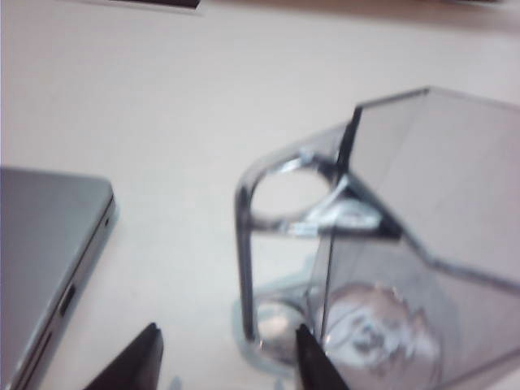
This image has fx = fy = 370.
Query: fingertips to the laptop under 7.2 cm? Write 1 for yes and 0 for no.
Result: 0
